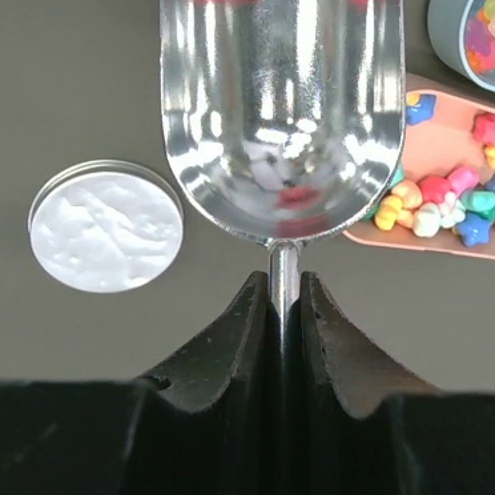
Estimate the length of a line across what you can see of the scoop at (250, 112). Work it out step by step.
Physical size ≈ 5.9 cm
Edge pixels: (161, 112), (405, 112)
Size in pixels = 405 − 161 = 244 px
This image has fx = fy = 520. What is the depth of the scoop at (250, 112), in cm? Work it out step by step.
Distance = focal length × physical size ÷ size in pixels = 520 × 5.9 ÷ 244 = 12.6 cm
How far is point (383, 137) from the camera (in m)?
0.128
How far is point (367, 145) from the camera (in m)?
0.127
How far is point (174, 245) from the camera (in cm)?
32.3
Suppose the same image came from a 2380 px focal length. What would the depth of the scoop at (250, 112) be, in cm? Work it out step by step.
Distance = focal length × physical size ÷ size in pixels = 2380 × 5.9 ÷ 244 = 57.5 cm
